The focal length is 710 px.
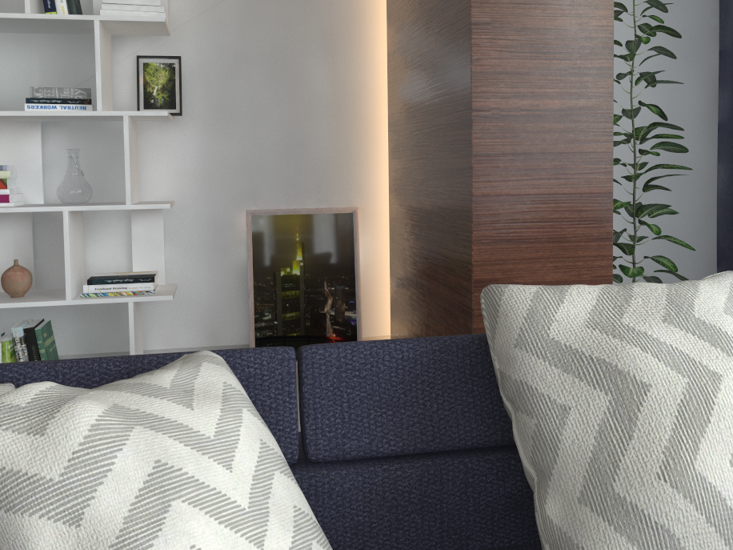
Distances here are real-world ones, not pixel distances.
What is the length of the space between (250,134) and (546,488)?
2.42m

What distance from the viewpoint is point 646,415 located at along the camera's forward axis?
911 mm

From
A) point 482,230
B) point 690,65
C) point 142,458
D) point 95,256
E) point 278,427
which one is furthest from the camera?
point 690,65

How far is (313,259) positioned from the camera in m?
3.15

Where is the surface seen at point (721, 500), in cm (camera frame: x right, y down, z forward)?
(42, 26, 87)

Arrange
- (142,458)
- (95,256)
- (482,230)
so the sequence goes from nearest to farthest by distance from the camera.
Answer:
(142,458) → (482,230) → (95,256)

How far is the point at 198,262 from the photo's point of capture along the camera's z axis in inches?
121

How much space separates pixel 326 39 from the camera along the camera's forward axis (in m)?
3.05

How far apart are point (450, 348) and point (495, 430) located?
0.45 feet

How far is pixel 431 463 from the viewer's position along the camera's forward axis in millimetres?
1067

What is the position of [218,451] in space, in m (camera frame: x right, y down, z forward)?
(-0.17, 0.20, 0.82)

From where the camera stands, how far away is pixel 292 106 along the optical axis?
3.06 m

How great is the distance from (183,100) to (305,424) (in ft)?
7.40

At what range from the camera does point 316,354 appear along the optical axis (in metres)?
1.06

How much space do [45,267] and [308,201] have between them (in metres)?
1.14

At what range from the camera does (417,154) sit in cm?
261

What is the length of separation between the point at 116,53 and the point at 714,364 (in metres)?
2.66

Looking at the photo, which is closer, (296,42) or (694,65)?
(296,42)

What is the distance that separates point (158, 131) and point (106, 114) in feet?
1.16

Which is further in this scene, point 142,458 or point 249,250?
point 249,250

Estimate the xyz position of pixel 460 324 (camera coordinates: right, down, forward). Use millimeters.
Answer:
(293, 153, 2234)

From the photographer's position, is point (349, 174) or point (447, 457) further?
point (349, 174)

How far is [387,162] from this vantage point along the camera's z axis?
10.4 feet
